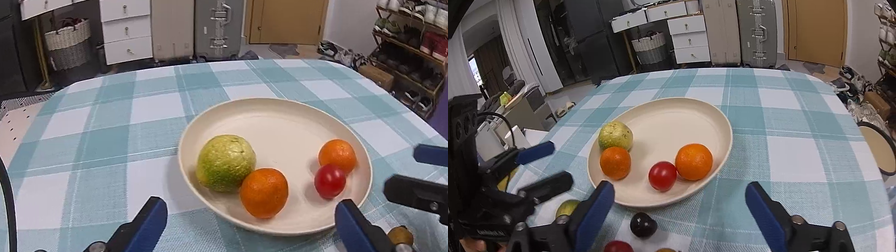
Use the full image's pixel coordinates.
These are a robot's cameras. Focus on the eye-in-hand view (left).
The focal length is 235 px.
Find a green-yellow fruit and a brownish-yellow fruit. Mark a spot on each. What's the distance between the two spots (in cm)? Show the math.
Green-yellow fruit: pixel (226, 163), depth ~ 18.1 cm
Brownish-yellow fruit: pixel (401, 235), depth ~ 15.3 cm
Offset across the image ~ 15.8 cm
Depth offset = 18.1 - 15.3 = 2.8 cm
Total distance = sqrt(offset across the image**2 + depth offset**2) = sqrt(15.8**2 + 2.8**2) = 16.0 cm
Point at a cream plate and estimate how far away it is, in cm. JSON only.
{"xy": [280, 115], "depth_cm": 30.5}
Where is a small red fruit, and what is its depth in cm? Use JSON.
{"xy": [329, 181], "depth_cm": 19.5}
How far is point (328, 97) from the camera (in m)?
0.394
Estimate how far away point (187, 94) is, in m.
0.356
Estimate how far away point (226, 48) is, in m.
1.589
